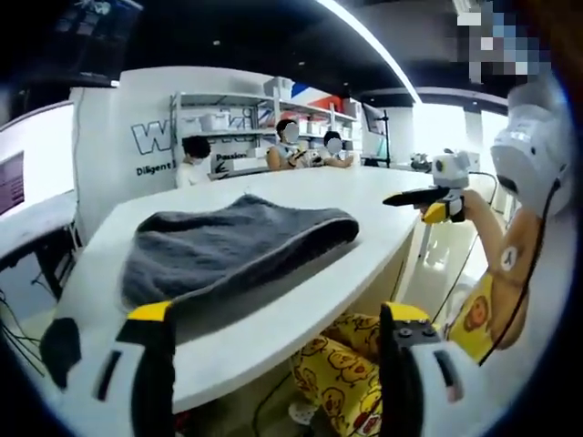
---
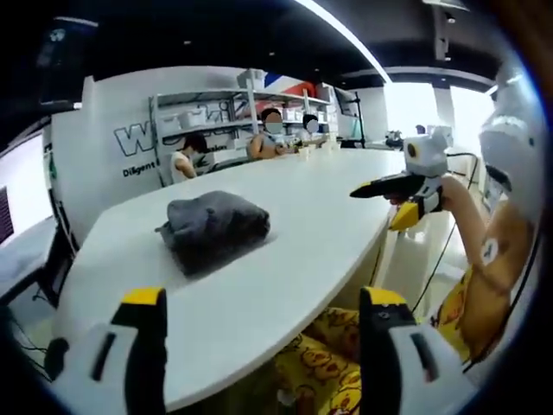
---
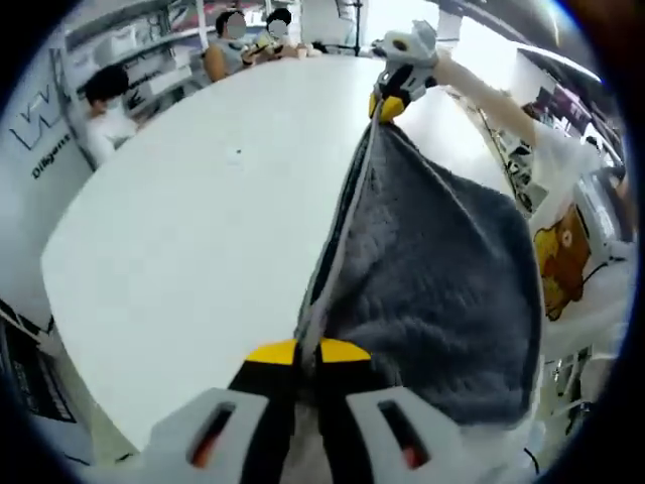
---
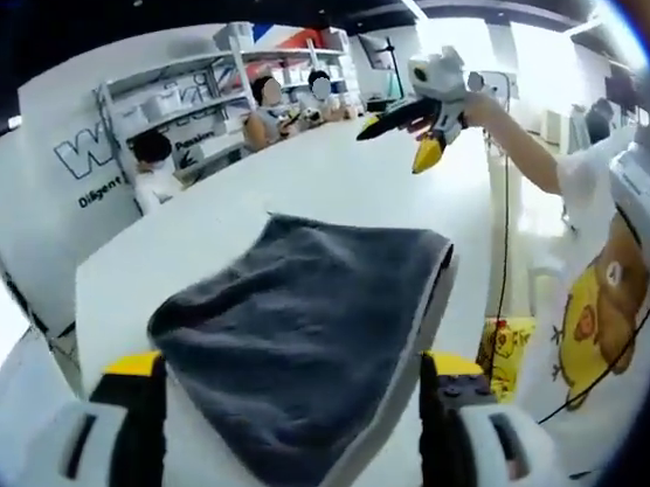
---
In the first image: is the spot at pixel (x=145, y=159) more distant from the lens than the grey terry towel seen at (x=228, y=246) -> yes
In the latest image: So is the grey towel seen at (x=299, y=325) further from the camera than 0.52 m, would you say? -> no
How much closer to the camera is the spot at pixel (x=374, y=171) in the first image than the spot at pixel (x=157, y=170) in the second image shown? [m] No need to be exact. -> 1.0
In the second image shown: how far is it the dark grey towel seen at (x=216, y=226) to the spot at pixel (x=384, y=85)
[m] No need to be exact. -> 7.1
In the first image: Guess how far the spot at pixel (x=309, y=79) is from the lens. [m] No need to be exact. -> 3.9
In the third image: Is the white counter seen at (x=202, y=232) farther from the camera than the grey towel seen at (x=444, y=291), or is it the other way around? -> white counter
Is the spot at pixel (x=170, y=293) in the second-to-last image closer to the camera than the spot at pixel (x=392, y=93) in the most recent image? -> yes
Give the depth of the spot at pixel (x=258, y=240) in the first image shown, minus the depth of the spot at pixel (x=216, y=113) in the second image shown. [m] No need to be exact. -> -2.9
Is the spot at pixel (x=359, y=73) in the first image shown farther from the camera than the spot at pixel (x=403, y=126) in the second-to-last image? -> yes
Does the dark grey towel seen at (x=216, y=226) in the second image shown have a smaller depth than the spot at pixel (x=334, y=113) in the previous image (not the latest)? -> yes
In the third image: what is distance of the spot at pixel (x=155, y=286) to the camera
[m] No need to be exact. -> 0.2
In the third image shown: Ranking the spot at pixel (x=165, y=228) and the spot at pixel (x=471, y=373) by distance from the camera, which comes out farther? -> spot at pixel (x=165, y=228)
